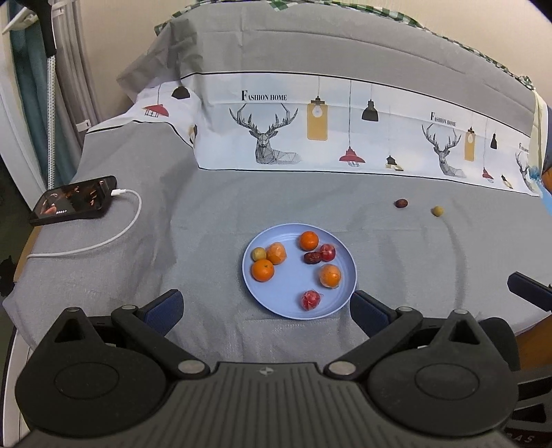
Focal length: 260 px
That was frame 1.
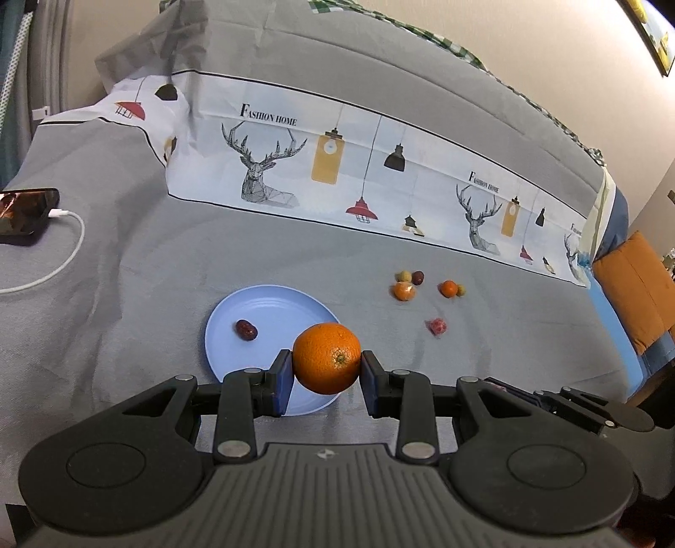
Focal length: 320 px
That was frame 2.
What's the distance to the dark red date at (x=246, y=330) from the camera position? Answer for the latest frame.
Looks like 400 mm.

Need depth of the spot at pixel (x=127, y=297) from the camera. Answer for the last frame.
Maybe 369 mm.

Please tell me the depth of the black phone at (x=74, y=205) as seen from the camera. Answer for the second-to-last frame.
Around 291 mm.

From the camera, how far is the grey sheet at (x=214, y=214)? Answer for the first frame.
Around 530 mm.

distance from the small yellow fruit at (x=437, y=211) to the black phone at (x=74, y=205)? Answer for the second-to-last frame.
Looks like 773 mm.

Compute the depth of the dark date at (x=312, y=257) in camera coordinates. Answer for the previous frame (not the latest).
The depth is 454 mm.

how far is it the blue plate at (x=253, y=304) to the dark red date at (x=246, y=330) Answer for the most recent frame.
Around 55 mm.

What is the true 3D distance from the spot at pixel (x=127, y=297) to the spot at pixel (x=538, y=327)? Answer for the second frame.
approx 871 mm

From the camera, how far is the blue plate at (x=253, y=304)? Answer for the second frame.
It's roughly 446 mm from the lens.

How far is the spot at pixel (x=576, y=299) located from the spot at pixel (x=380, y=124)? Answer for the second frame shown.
902 mm

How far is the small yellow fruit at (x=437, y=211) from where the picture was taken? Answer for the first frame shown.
About 567 mm from the camera.

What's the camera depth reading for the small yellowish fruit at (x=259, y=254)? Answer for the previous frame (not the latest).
The camera is 441 mm from the small yellowish fruit at (x=259, y=254).

